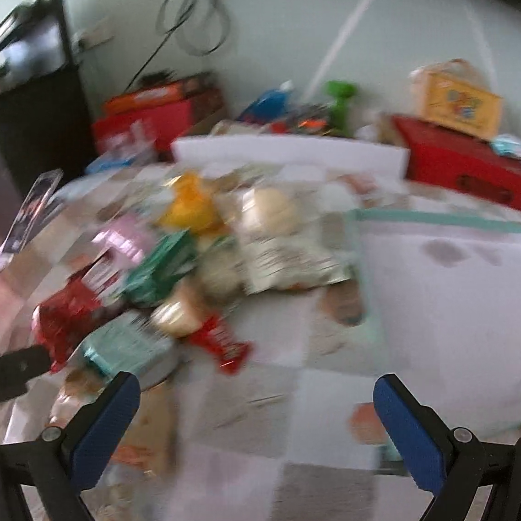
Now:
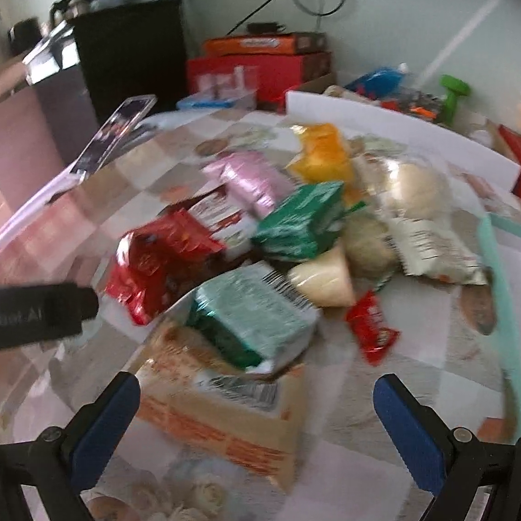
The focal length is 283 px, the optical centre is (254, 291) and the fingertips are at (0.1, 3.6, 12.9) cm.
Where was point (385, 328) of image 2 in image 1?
[232, 343]
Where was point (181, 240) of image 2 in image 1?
[69, 306]
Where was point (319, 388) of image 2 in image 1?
[186, 401]
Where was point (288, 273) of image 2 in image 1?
[150, 315]
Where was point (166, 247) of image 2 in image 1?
[61, 313]
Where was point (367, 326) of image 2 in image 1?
[214, 345]
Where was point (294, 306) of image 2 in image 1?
[150, 341]
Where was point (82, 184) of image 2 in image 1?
[9, 265]
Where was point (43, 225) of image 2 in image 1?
out of view
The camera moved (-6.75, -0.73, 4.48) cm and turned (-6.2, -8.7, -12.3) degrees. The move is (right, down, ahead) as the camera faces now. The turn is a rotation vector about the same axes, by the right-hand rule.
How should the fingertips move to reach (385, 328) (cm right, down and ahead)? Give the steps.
Match in image 1: (232, 343)
Lens distortion: too large to triangulate
Depth by eye ≈ 15.4 cm
Right of the camera ≈ 7.8 cm
Down from the camera ≈ 2.2 cm
From the fingertips = (right, down, depth) - fingertips = (7.8, 2.2, 15.4) - (0.1, 3.6, 12.9) = (7.7, -1.4, 2.5) cm
Between the fingers? no
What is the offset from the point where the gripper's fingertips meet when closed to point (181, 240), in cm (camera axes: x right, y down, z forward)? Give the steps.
Match in image 1: (69, 306)
Lens distortion: too large to triangulate
Depth by eye ≈ 15.9 cm
Right of the camera ≈ -4.2 cm
Down from the camera ≈ -3.0 cm
From the fingertips = (right, down, depth) - fingertips = (-4.2, -3.0, 15.9) - (0.1, 3.6, 12.9) = (-4.3, -6.6, 3.0) cm
Between the fingers? no
